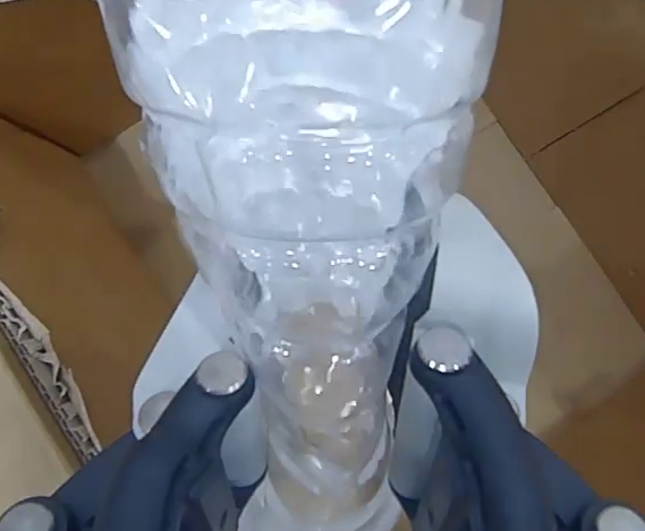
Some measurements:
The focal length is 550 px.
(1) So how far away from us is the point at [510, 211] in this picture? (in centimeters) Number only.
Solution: 31.8
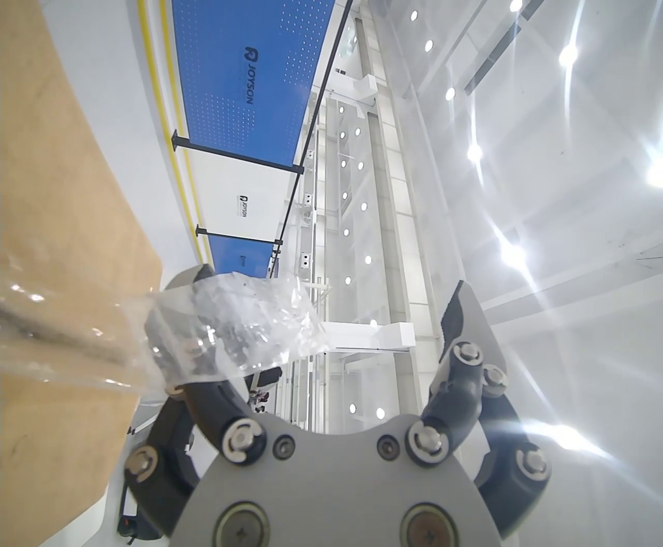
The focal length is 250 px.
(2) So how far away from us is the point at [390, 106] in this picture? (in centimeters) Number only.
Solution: 743.3
